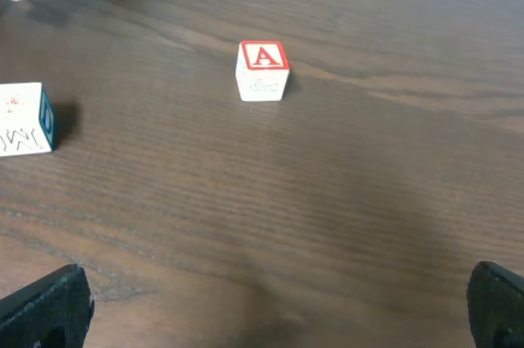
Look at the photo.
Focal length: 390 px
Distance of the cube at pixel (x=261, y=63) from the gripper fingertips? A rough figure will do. Approximately 188 millimeters
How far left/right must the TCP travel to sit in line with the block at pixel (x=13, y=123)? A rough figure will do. Left 136 millimeters
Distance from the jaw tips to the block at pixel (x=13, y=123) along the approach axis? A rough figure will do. Approximately 118 millimeters
